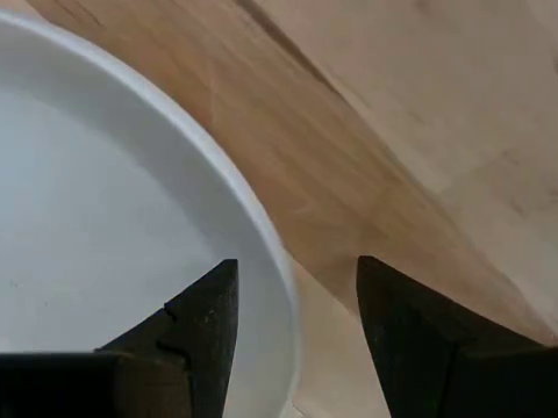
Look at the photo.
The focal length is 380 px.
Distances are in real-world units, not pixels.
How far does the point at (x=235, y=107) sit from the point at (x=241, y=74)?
About 0.9 centimetres.
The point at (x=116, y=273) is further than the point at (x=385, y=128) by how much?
About 3.6 centimetres.
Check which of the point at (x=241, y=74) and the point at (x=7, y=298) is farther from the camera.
The point at (x=7, y=298).
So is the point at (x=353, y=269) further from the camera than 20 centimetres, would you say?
Nope.
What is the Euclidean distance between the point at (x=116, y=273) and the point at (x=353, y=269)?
About 8.1 centimetres.
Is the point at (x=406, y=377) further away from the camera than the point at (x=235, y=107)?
Nope.
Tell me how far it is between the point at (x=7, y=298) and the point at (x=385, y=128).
About 15.5 centimetres.
